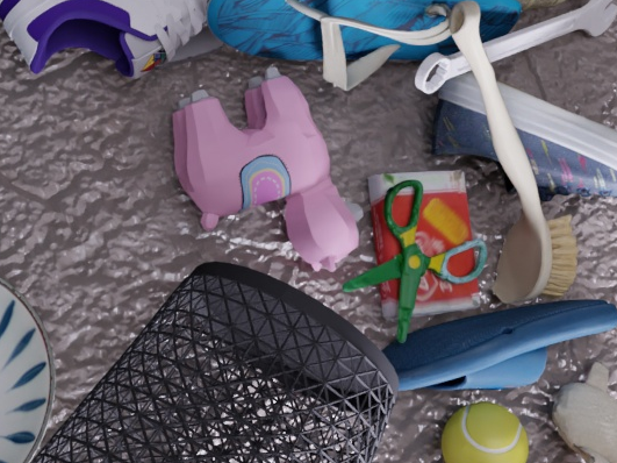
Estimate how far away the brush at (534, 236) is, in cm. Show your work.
Edges: (473, 3), (522, 302)
Actual span across the view: about 22.8 cm
Span in the image = sqrt((522 - 473)^2 + (302 - 3)^2) = 303 px
Focal length: about 1070 px
Depth = focal length * actual span / span in the image = 1070 * 22.8 / 303 = 80.5 cm
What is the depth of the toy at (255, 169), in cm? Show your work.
Edges: (248, 82), (337, 265)
Actual span across the view: about 15.1 cm
Span in the image = sqrt((337 - 248)^2 + (265 - 82)^2) = 203 px
Depth = focal length * actual span / span in the image = 1070 * 15.1 / 203 = 79.6 cm
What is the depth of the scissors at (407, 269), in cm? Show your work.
Edges: (402, 174), (402, 341)
Actual span across the view: about 12.7 cm
Span in the image = 341 - 174 = 167 px
Depth = focal length * actual span / span in the image = 1070 * 12.7 / 167 = 81.4 cm
